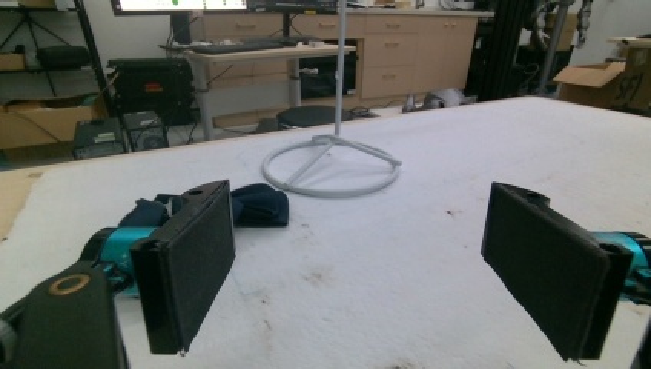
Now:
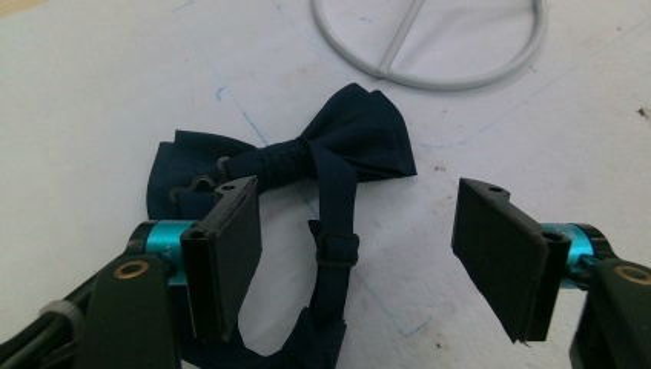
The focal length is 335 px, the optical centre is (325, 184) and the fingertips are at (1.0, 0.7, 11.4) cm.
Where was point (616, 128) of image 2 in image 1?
[429, 217]
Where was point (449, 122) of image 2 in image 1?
[320, 208]
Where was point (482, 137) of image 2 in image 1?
[339, 215]
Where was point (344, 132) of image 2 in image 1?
[250, 196]
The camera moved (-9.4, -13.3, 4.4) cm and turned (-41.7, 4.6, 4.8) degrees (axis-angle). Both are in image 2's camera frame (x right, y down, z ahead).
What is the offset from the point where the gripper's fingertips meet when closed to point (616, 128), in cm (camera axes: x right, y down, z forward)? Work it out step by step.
Match in image 1: (429, 217)
Lens distortion: small
Corrected for the turn = (429, 217) rotated by (41.7, -4.6, -4.8) degrees = (411, -68)
Shift in x = 411 − 616 = -205 px
Pixels from centre = 411 − 325 = 86 px
Depth = (focal length × move right − pixels from centre × move ahead) ÷ shift = (335 × (-9.4) − 86 × 4.4) ÷ (-205) = (-3149 − 378.4) ÷ (-205) = -3527.4 ÷ (-205) = 17.2 cm
Right of the camera ≈ 15.1 cm
Down from the camera ≈ -2.9 cm
From the fingertips = (right, down, depth) − fingertips = (15.1, -2.9, 17.2) − (1.0, 0.7, 11.4) = (14.1, -3.6, 5.8) cm
Would closing now pinch that exact spot? no
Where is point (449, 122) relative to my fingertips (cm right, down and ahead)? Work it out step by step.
Match in image 1: (320, 208)
Lens distortion: small
Corrected for the turn = (320, 208) rotated by (41.7, -4.6, -4.8) degrees = (277, -73)
Shift in y = -73 − 122 = -195 px
Pixels from centre = -73 − 184 = -257 px
Depth = (focal length × move down − pixels from centre × move ahead) ÷ shift = (335 × (-13.3) − (-257) × 4.4) ÷ (-195) = (-4455.5 − (-1130.8)) ÷ (-195) = -3324.7 ÷ (-195) = 17.0 cm
Right of the camera = (x − centre x) × depth ÷ focal length = (449 − 325) × 17.0 ÷ 335 = 6.3 cm
Down from the camera = (y − centre y) × depth ÷ focal length = (122 − 184) × 17.0 ÷ 335 = -3.1 cm
From the fingertips = (right, down, depth) − fingertips = (6.3, -3.1, 17.0) − (1.0, 0.7, 11.4) = (5.3, -3.8, 5.6) cm
Would closing now pinch that exact spot? no
